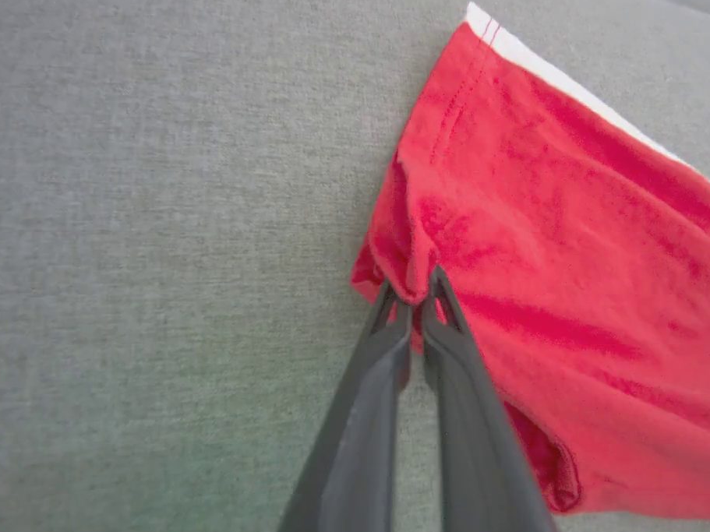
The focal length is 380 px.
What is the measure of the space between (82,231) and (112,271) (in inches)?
0.60

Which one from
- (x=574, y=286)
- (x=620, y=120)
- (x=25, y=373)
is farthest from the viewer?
(x=620, y=120)

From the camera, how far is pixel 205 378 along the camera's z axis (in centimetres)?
11.6

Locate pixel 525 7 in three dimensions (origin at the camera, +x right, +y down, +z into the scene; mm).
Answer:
(91, -140, 188)

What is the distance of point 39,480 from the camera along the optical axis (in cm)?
10.5

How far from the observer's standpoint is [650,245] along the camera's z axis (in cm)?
15.3

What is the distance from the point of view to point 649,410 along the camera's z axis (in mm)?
128

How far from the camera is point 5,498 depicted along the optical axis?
4.06 inches

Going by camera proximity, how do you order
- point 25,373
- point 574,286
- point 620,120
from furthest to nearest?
point 620,120 > point 574,286 > point 25,373

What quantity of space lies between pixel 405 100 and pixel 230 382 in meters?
0.12

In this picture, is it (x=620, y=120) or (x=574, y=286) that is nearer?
(x=574, y=286)

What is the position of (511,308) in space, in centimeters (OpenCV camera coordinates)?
(5.7, 1.6, 13.4)

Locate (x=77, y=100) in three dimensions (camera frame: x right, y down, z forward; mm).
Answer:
(-89, -54, 129)

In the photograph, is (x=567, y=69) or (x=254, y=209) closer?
(x=254, y=209)

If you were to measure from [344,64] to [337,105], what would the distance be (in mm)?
21

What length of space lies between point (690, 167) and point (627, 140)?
0.06 meters

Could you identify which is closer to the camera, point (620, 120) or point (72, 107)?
point (72, 107)

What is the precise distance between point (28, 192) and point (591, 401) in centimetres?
19.2

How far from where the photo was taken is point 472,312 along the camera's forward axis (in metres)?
0.13

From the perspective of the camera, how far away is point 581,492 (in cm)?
12.4

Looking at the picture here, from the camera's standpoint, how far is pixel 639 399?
0.13 m

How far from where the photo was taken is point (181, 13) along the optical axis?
0.14 m

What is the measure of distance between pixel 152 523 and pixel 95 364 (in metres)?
0.04
